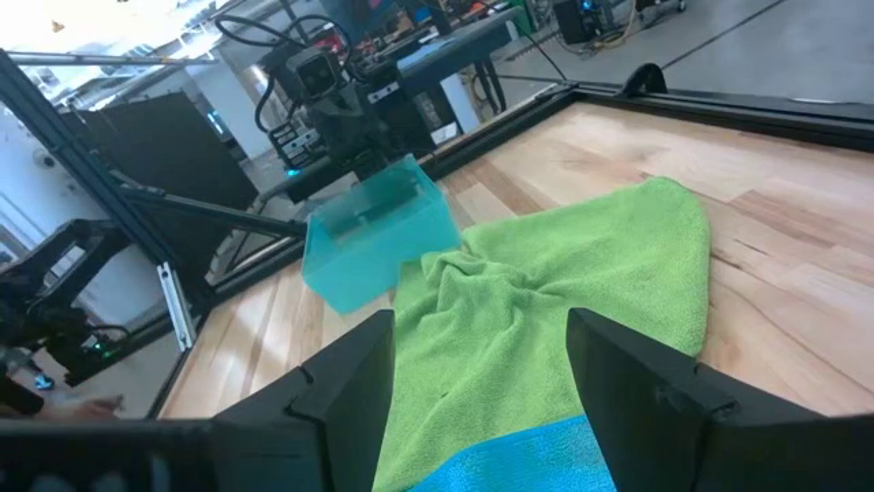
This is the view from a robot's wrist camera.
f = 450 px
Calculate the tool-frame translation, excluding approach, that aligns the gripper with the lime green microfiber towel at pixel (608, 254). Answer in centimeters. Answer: 13.1cm right / 7.8cm down
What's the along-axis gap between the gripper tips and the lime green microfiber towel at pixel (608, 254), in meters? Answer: 0.246m
